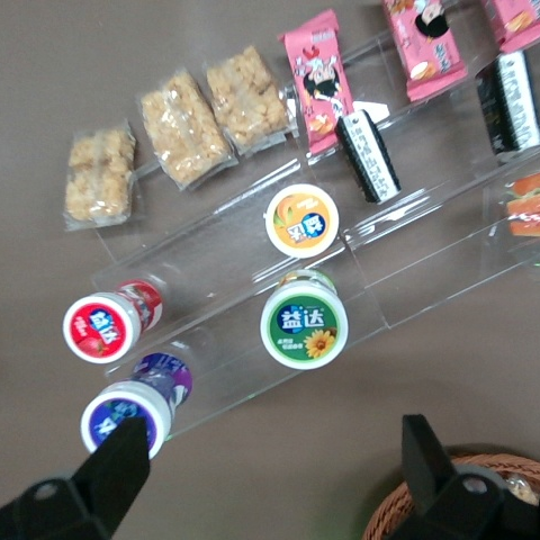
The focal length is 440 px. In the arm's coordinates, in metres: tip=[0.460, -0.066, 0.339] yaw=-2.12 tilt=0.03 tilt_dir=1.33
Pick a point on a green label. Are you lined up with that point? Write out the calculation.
Green label: pixel (303, 325)
Where the gripper would land: (298, 329)
Gap right in the image ≈ 0.003 m
Gap up in the image ≈ 0.002 m
Image right, in the arm's axes = (cos(yaw), sin(yaw)) = (cos(-2.12), sin(-2.12)) = (-0.522, -0.853)
Image up, in the arm's axes = (-sin(yaw), cos(yaw)) = (0.853, -0.522)
Move = gap right × image right + gap up × image up = 0.003 × (-0.522, -0.853) + 0.002 × (0.853, -0.522) = (0.000, -0.004) m
Target = tip + move = (0.460, -0.066) + (0.000, -0.004) = (0.460, -0.070) m
Distance to move = √(0.000² + (-0.004)²) = 0.004 m
Lined up (within 0.02 m)? 0.004 < 0.02, so yes
